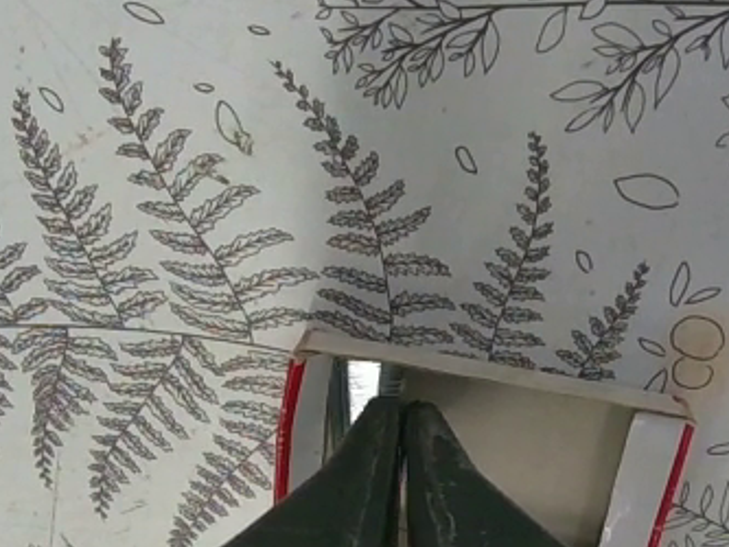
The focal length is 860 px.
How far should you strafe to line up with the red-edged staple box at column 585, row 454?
Probably 0.032 meters to the right.
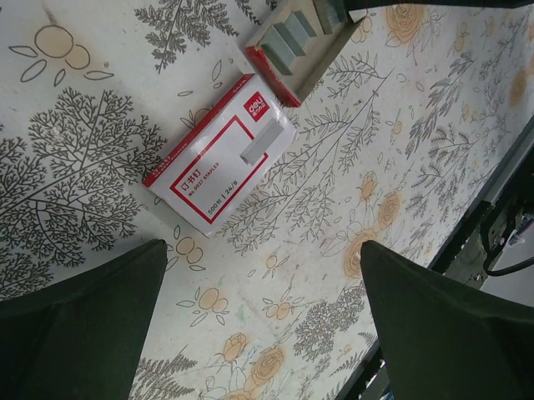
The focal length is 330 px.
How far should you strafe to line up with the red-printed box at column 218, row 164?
Probably 0.018 meters to the left.
